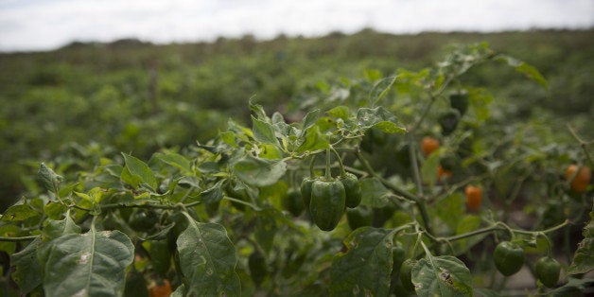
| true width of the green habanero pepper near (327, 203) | 27 millimeters |
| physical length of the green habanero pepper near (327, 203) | 40 millimeters |
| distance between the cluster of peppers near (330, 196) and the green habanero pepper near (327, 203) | 6 millimeters |
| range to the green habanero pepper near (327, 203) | 468 millimeters |
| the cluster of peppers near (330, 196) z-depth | 468 millimeters |
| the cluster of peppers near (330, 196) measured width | 47 millimeters |
